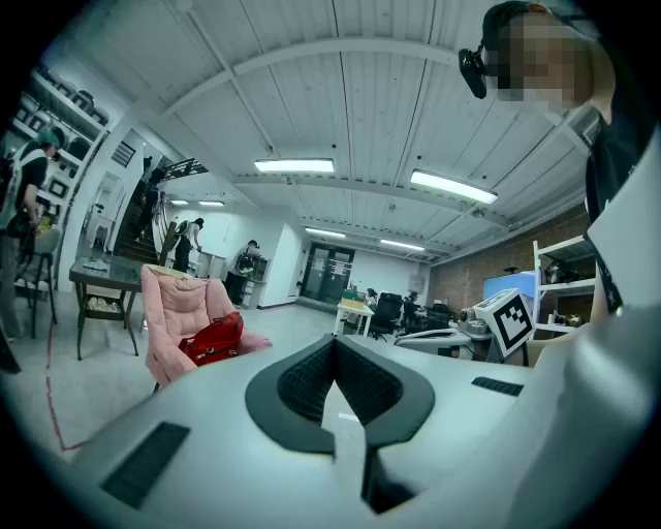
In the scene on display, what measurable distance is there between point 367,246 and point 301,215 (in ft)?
7.886

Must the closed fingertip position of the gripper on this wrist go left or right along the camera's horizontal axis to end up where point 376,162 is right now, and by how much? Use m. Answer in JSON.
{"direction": "right", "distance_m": 0.693}

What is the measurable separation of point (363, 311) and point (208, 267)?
14.402ft

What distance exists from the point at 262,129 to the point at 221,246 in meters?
3.743

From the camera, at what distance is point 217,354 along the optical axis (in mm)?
631

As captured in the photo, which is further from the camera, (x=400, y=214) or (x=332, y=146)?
(x=400, y=214)

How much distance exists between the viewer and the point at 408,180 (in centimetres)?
226.3

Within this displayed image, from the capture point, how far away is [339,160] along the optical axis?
225.0 cm

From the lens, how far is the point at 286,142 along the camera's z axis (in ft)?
6.631

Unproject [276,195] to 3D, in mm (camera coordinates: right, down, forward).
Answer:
(-1432, -1744, 3796)

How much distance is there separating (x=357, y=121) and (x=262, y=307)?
4286 millimetres

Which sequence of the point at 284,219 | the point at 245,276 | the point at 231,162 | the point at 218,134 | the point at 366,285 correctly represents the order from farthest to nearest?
the point at 366,285 > the point at 284,219 > the point at 245,276 > the point at 231,162 > the point at 218,134

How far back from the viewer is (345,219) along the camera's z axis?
4377 millimetres

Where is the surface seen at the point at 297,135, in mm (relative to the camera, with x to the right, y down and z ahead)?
(-474, -1832, 1871)

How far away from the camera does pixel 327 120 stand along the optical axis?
1.551m

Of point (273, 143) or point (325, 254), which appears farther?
point (325, 254)

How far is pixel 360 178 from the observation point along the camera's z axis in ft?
8.354

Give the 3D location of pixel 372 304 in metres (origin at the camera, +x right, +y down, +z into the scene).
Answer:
(1.035, 1.057, 3.722)

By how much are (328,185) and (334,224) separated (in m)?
2.057

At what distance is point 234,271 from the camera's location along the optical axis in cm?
331.4

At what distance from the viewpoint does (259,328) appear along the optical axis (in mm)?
2620

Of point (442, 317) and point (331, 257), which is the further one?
point (331, 257)

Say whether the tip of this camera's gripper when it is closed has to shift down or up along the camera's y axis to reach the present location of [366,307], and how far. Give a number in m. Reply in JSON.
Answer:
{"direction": "down", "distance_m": 0.864}

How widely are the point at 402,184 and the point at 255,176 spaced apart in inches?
119.92

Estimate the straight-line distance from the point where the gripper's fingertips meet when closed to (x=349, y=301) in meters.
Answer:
2.666

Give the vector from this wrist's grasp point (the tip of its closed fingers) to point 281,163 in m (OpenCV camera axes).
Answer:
(-0.717, -1.470, 1.861)

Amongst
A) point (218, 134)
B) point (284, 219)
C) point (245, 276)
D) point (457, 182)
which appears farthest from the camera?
point (284, 219)
